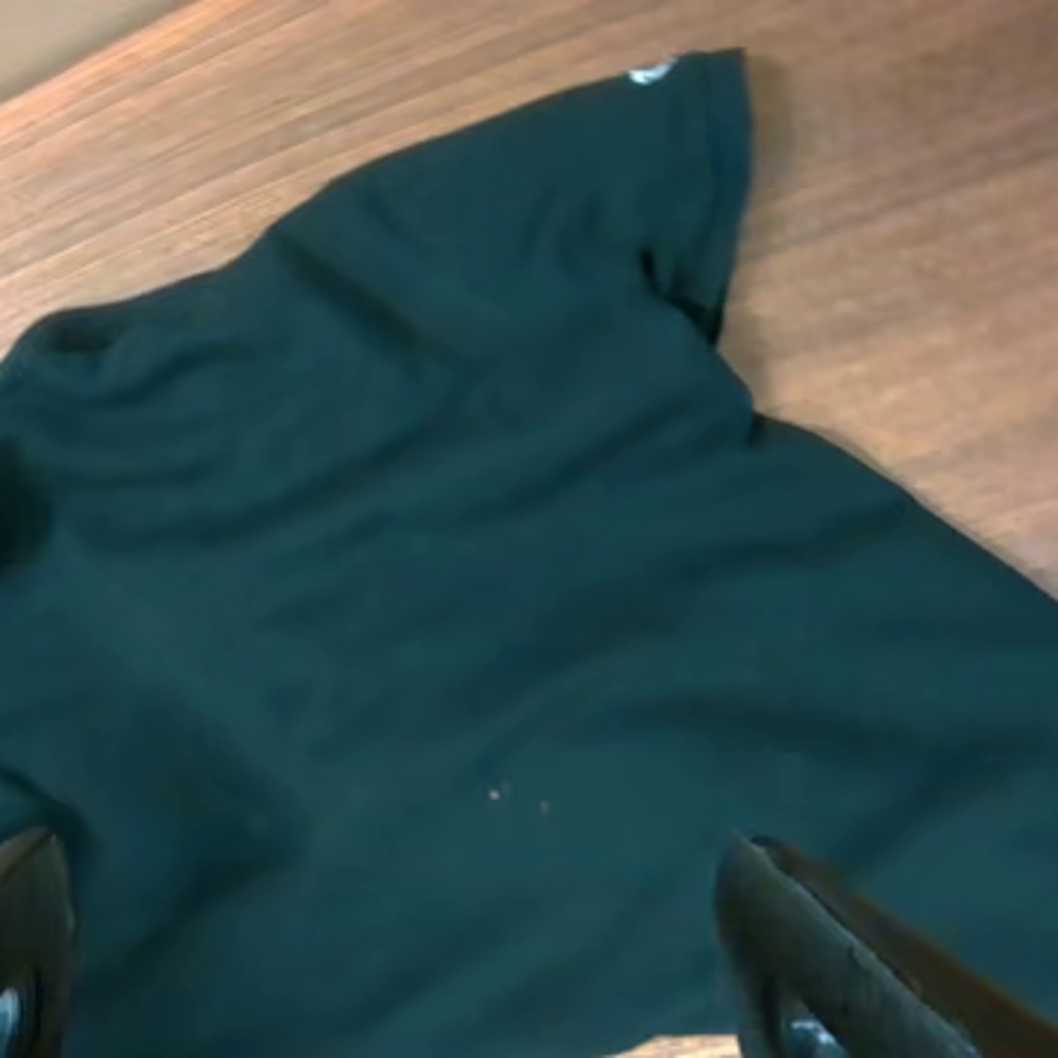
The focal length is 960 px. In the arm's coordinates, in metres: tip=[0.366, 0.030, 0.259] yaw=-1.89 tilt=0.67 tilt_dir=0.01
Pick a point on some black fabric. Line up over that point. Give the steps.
Black fabric: pixel (395, 615)
Where the gripper would land: (598, 763)
Gap right in the picture: about -0.078 m
Gap up in the picture: about 0.055 m
Picture right, in the arm's axes = (cos(yaw), sin(yaw)) = (cos(-1.89), sin(-1.89)) = (-0.314, -0.949)
Picture up, in the arm's axes = (-sin(yaw), cos(yaw)) = (0.949, -0.314)
Move = gap right * picture right + gap up * picture up = -0.078 * (-0.314, -0.949) + 0.055 * (0.949, -0.314) = (0.077, 0.057) m
Target = tip + move = (0.366, 0.030) + (0.077, 0.057) = (0.443, 0.087) m
Length of the move = sqrt(0.077^2 + 0.057^2) = 0.096 m
Lined up before moving (within 0.02 m)? 0.096 >= 0.02, so no
